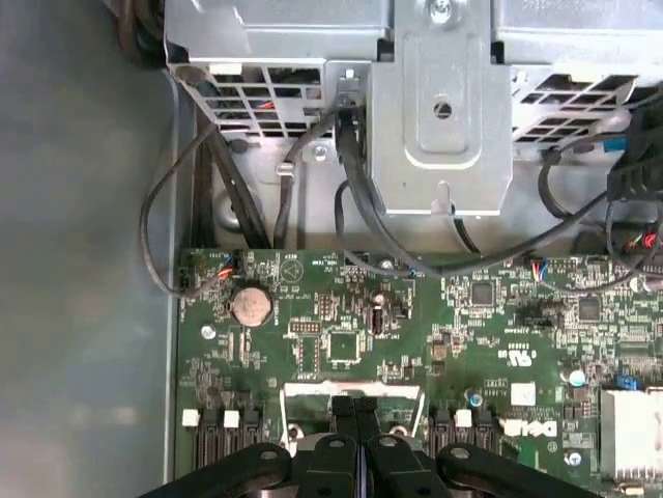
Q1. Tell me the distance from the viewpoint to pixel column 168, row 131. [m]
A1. 0.209 meters

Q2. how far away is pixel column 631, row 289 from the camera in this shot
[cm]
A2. 22.0 centimeters

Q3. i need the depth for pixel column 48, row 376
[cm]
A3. 12.3 centimeters

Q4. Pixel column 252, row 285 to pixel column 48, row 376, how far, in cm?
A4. 10.5 centimeters

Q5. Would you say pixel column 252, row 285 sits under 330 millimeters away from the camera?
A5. Yes

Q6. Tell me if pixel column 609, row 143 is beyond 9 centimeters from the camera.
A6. Yes

